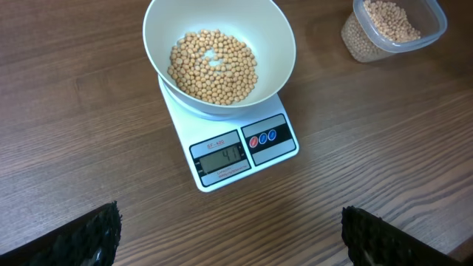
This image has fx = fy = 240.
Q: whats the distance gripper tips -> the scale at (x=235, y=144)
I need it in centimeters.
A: 22.1
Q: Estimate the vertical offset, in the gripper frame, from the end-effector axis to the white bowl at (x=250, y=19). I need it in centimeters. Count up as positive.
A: 6.8
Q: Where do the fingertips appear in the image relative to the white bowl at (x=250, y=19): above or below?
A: below
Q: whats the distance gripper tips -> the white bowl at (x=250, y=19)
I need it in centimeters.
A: 28.8
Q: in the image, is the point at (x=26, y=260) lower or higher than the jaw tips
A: lower
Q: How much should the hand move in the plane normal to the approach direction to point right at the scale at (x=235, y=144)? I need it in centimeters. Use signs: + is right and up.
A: (-0.2, -7.9)
